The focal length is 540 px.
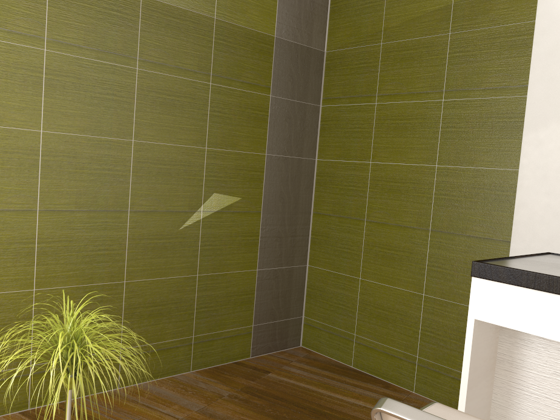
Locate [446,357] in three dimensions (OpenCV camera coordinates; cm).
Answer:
(104, 93, 339)

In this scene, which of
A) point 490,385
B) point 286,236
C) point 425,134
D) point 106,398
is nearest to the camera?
point 490,385

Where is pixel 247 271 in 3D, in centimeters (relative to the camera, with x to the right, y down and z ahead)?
(-23, 44, 384)

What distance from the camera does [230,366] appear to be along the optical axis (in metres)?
3.75

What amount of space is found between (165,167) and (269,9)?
136cm

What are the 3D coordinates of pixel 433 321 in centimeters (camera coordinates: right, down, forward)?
(98, 71, 346)

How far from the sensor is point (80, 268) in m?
2.99

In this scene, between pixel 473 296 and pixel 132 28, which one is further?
pixel 132 28

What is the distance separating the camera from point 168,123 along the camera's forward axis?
327cm

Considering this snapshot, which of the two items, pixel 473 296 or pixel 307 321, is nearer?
pixel 473 296

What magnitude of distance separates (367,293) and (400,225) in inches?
22.0

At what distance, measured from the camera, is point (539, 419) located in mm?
1880

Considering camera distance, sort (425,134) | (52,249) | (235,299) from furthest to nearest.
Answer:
(235,299) → (425,134) → (52,249)

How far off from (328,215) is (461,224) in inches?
42.9

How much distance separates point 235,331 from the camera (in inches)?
150

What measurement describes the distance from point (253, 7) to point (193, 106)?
84 centimetres

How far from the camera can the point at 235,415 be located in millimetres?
3016

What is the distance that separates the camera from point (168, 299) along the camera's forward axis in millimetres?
3407

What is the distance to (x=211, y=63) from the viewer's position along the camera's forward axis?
3.44m

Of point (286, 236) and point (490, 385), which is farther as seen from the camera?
point (286, 236)

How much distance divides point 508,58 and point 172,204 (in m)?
2.17

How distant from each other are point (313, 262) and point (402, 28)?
6.00ft

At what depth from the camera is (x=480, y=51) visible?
10.6 ft
